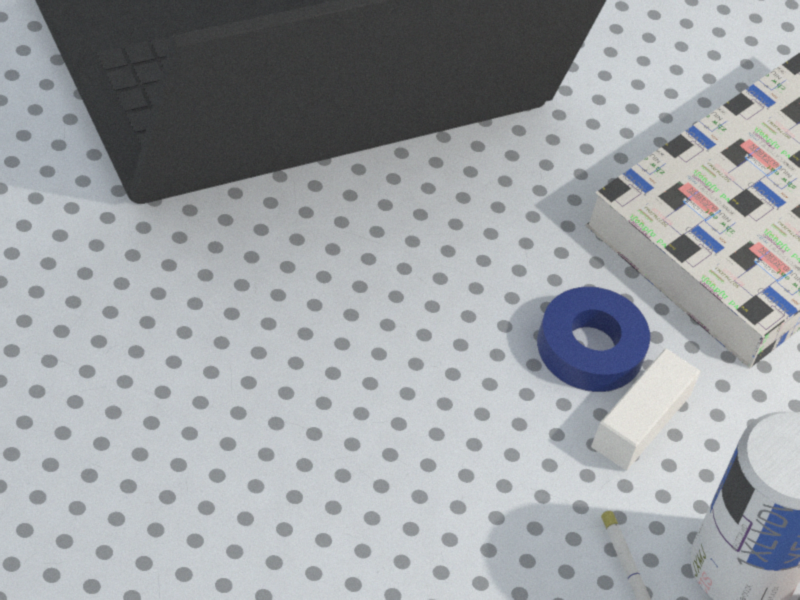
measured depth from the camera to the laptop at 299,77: 1.5 m
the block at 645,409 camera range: 1.5 m
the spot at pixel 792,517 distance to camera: 1.4 m
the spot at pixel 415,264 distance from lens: 1.6 m
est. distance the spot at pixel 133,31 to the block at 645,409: 0.4 m
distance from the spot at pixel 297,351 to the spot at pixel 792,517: 0.3 m
